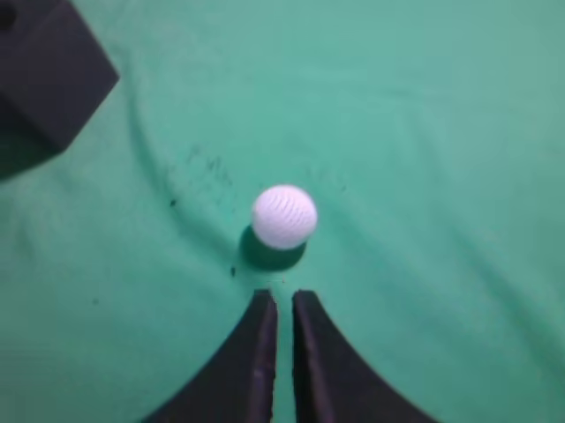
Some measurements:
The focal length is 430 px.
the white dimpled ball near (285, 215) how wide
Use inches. About 1.5 in
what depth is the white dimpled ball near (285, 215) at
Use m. About 0.245 m
